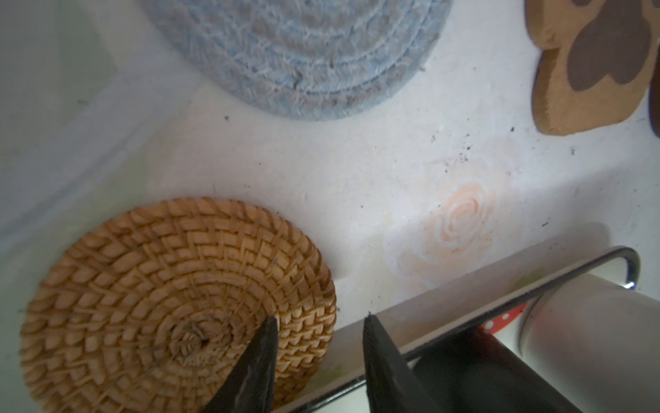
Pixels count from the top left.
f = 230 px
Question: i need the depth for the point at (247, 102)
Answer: 0.076 meters

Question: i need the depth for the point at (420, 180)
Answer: 0.110 meters

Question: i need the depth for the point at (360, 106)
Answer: 0.086 meters

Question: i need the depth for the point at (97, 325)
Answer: 0.078 meters

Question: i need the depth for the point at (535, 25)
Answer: 0.104 meters

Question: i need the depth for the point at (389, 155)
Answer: 0.101 meters

